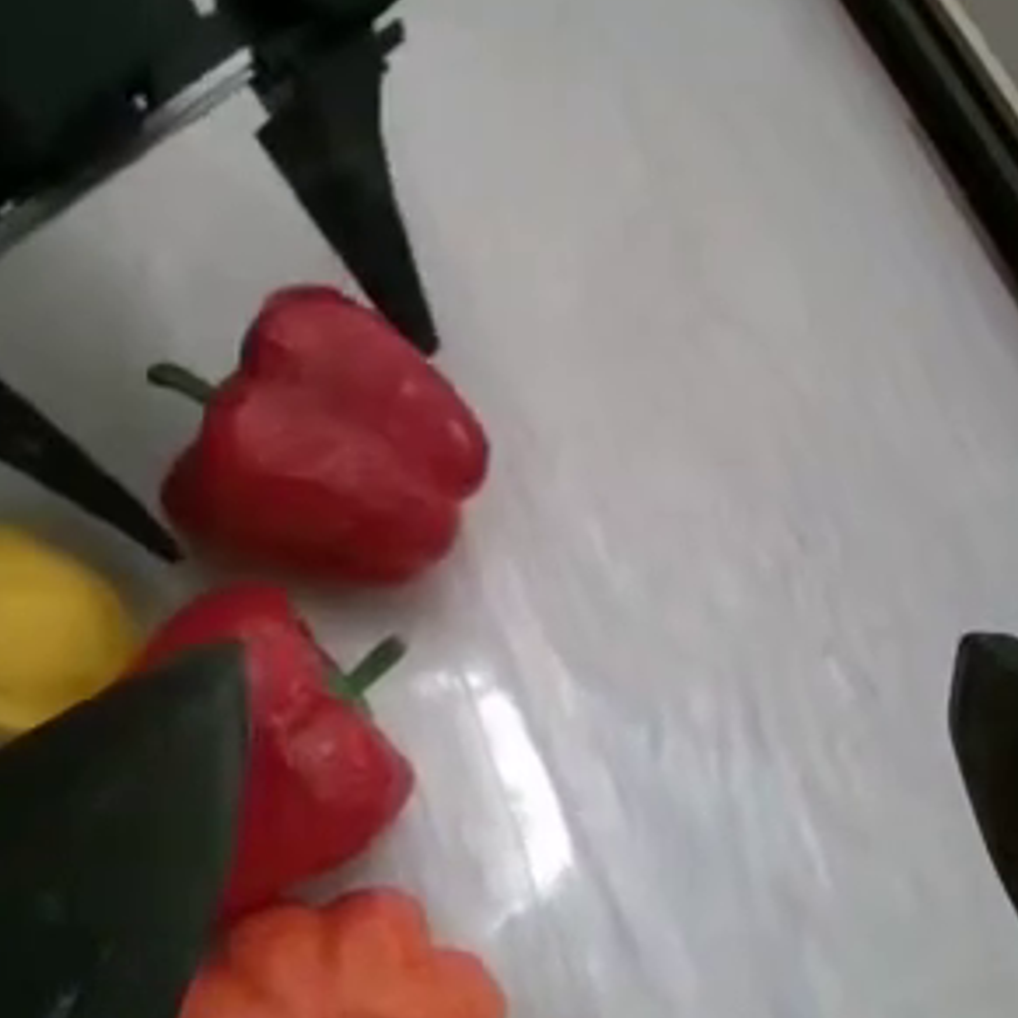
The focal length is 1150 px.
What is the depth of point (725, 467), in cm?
35.2
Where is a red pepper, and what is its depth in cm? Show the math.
Pixel: (327, 439)
Edge pixels: (213, 545), (411, 347)
Apparent size = √((411 − 213)² + (545 − 347)²) = 280 px
True size ≈ 6.9 cm
Distance from the camera = focal length × true size / apparent size = 1150 × 6.9 / 280 = 28.3 cm
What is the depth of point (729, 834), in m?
0.304
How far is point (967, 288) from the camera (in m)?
0.391
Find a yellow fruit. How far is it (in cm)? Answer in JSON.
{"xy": [1, 631], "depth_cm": 26.2}
